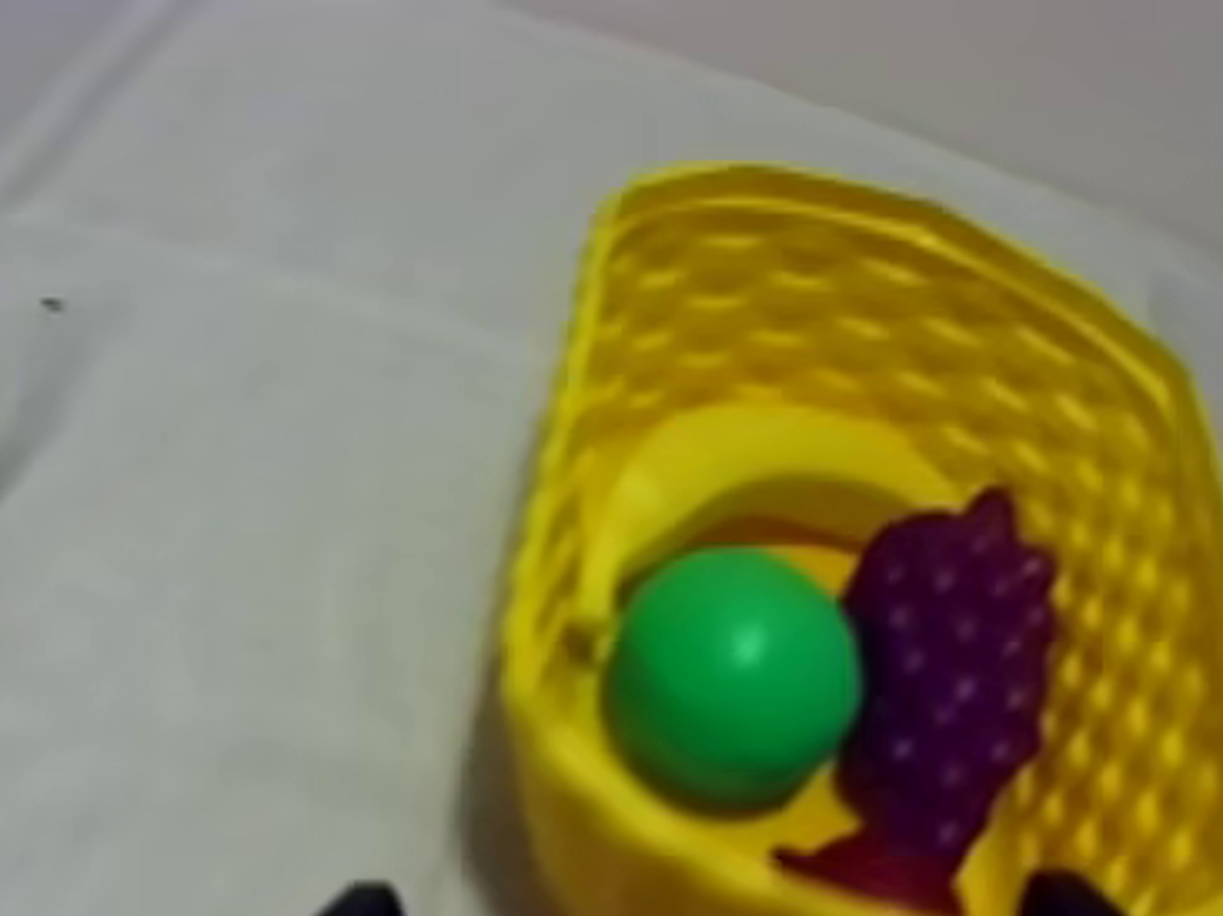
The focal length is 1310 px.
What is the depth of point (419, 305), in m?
0.41
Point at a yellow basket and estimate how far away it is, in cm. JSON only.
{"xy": [1181, 569], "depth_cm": 34.3}
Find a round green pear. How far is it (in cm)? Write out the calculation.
Pixel: (736, 676)
Endpoints: (731, 546), (731, 810)
Apparent size = 810 - 546 = 264 px
Physical size: about 6.2 cm
Depth = focal length * physical size / apparent size = 1310 * 6.2 / 264 = 30.8 cm
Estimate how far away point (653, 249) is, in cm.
33.2
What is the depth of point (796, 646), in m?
0.30
